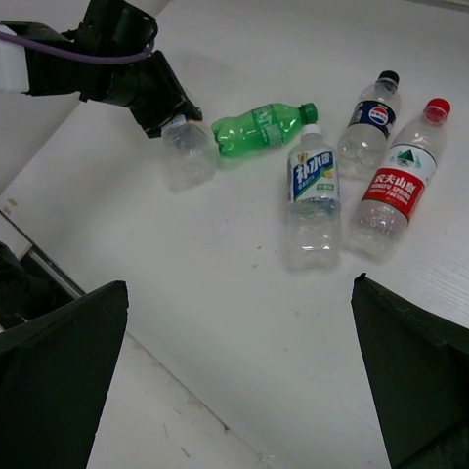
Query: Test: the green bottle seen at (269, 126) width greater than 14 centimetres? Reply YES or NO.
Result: NO
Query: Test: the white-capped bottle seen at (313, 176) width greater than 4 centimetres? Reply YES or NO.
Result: YES
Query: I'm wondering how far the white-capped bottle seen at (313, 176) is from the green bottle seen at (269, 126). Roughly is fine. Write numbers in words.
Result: twelve centimetres
